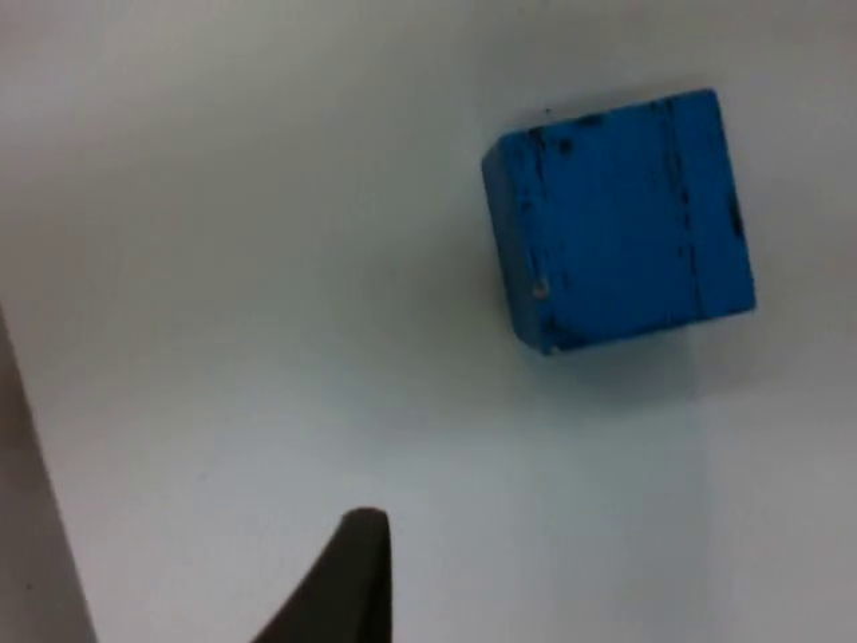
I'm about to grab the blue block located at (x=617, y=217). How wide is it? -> 2.4 in
